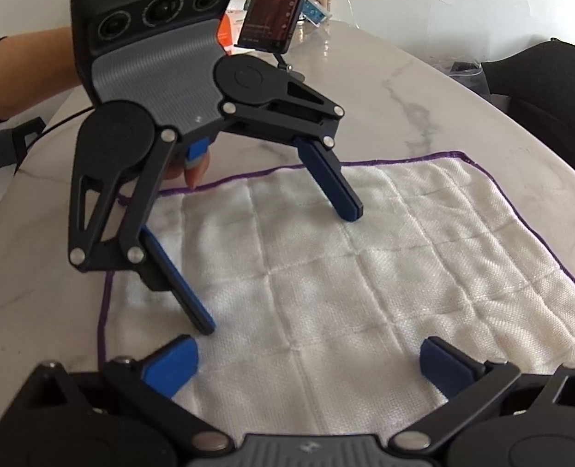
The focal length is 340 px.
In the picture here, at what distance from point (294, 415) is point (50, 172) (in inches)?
13.16

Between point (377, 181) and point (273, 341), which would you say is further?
point (377, 181)

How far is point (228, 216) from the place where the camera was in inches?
8.89

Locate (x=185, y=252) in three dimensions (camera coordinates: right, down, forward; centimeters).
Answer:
(-6.2, 1.1, 20.3)

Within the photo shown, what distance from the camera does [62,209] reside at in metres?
0.248

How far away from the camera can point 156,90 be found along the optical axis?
0.504ft

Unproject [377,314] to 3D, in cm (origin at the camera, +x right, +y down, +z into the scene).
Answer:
(4.5, 4.1, 16.7)

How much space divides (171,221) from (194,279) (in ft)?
0.184

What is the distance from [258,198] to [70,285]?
142mm

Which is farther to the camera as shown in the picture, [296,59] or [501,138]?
[296,59]

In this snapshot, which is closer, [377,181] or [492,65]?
[377,181]

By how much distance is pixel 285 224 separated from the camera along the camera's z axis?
21.8 cm

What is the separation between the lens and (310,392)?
0.138 m

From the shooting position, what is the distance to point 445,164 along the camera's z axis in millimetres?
265

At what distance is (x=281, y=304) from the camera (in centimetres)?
17.4

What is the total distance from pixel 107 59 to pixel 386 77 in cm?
39.0

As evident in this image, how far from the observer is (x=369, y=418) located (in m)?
0.129

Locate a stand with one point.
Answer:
[284,64]
